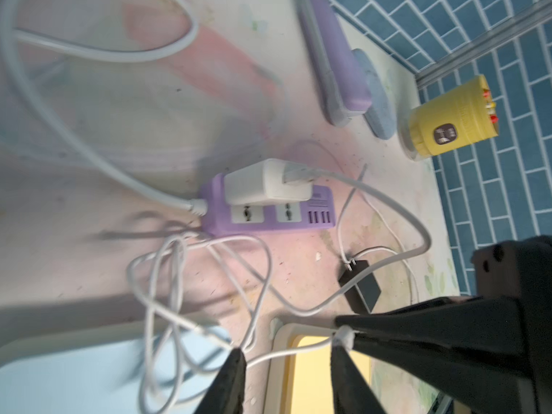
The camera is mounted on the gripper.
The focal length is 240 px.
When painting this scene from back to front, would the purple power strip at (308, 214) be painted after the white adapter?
No.

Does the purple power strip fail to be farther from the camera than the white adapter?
No.

